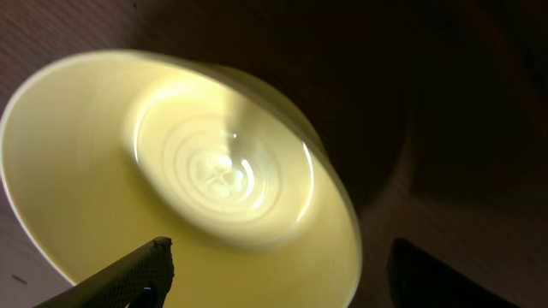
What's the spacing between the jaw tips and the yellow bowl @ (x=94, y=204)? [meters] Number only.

0.083

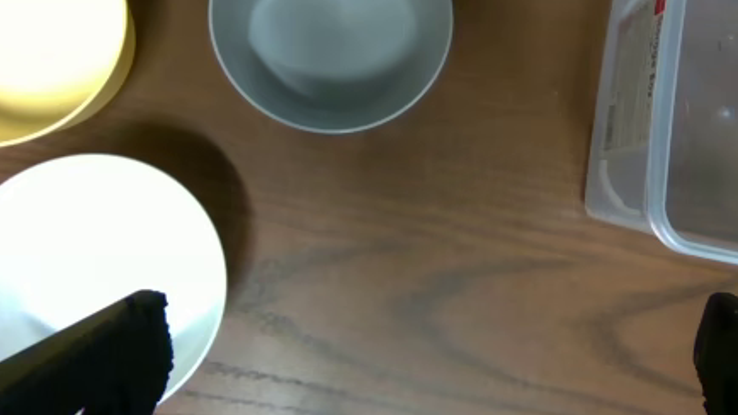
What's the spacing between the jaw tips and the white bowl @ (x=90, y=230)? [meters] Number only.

0.258

